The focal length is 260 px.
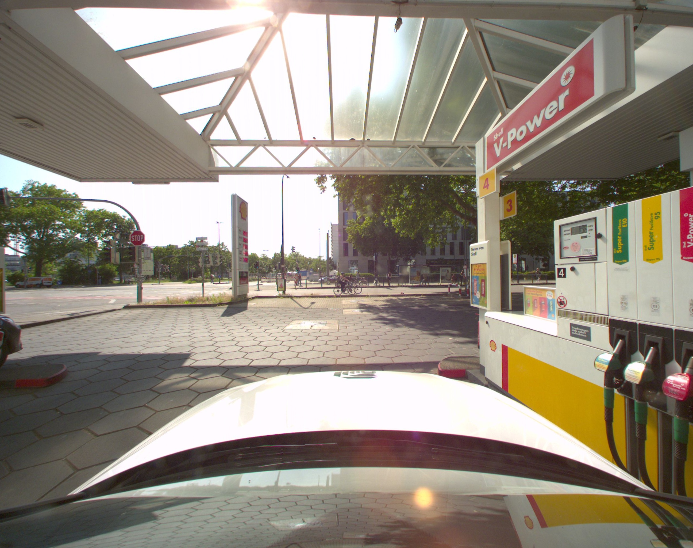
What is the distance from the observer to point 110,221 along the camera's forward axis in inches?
2028

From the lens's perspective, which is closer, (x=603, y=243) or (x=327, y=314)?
(x=603, y=243)

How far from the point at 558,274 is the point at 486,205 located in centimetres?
177

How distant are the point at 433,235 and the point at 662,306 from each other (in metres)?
26.1

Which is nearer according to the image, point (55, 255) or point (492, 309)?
point (492, 309)

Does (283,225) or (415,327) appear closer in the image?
(415,327)

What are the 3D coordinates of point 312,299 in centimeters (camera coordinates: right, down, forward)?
(-223, 155, 1489)

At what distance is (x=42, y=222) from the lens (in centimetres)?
4324

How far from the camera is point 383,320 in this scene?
8609 mm

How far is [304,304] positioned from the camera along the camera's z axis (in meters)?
13.0

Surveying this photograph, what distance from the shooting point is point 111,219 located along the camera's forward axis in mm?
53781

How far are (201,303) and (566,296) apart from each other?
14052 millimetres

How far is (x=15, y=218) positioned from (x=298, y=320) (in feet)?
216

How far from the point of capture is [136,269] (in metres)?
59.2

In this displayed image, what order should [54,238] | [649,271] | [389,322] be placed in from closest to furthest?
1. [649,271]
2. [389,322]
3. [54,238]

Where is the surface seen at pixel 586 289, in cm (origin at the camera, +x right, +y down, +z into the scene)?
(168, 12, 185)

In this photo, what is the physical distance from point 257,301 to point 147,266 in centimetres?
6502

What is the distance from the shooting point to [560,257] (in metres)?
2.05

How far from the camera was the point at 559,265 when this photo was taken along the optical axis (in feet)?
6.79

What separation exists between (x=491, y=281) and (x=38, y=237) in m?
68.5

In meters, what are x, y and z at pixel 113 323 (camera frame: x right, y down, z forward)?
(-7.74, 1.66, 8.45)

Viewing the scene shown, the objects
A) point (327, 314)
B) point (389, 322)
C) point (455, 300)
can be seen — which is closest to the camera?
point (389, 322)

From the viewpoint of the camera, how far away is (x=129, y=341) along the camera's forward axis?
5927mm
